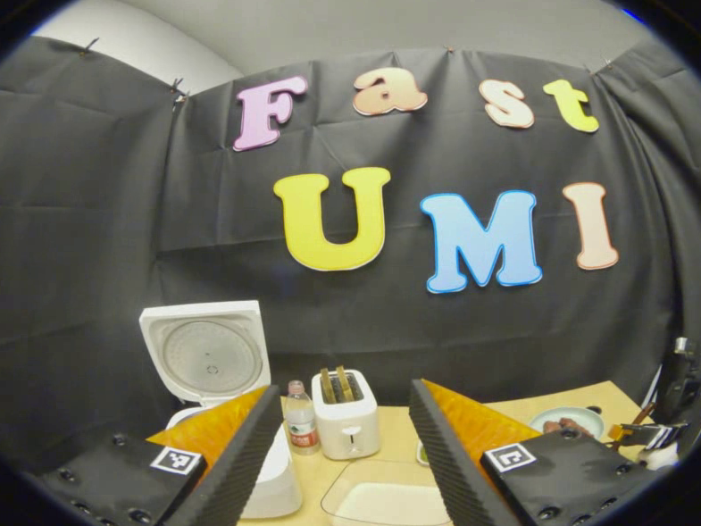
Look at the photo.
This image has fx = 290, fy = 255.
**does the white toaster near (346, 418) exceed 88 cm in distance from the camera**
No.

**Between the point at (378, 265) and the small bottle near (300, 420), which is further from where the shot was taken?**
The point at (378, 265).

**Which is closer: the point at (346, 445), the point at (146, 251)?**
The point at (346, 445).

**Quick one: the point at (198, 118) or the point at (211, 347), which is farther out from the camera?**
The point at (198, 118).

